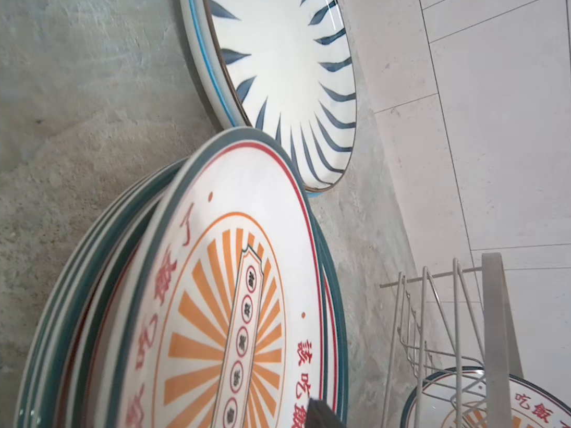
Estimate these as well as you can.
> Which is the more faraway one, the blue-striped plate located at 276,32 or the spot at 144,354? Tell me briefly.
the blue-striped plate located at 276,32
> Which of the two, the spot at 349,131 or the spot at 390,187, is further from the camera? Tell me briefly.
the spot at 390,187
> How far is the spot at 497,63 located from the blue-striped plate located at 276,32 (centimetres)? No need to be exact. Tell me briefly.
34 cm
